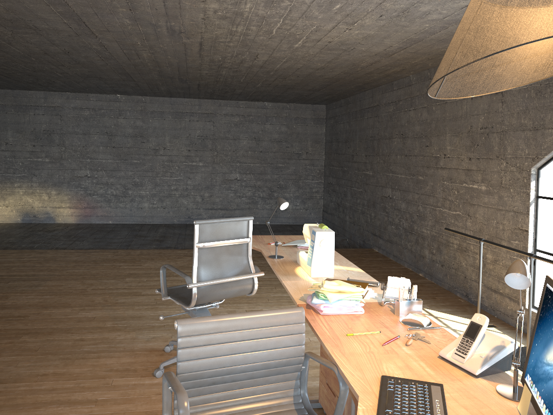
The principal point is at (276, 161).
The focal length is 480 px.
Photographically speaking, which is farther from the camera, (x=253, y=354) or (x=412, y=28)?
(x=412, y=28)

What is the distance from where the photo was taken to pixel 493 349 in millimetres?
1587

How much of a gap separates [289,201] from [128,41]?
6.09 metres

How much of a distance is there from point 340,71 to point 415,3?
110 inches

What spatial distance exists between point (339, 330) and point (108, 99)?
343 inches

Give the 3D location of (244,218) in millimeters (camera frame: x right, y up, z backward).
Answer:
(-208, -375, -3143)

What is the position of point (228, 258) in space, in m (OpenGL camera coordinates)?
(-0.31, -0.63, -3.09)

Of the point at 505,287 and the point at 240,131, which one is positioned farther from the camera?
the point at 240,131

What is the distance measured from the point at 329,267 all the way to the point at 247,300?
2124 millimetres

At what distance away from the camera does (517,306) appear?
4.09 m

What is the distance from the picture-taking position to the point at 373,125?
753 centimetres

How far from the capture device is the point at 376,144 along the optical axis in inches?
291

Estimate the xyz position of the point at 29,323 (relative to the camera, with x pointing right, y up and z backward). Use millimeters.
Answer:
(-1997, -1315, -3853)

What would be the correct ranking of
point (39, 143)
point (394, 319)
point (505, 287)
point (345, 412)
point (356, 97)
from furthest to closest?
point (39, 143) > point (356, 97) > point (505, 287) > point (345, 412) > point (394, 319)

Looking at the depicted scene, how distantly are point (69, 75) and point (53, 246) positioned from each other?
8.54 ft

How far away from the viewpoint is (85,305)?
434 centimetres

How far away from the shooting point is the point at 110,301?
14.7 ft

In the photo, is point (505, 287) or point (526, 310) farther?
point (505, 287)

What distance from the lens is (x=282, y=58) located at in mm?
5383

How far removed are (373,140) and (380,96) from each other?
0.70 metres

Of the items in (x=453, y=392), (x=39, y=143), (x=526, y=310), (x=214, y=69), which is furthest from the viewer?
(x=39, y=143)

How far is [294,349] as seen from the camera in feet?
5.81

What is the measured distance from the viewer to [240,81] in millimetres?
7241
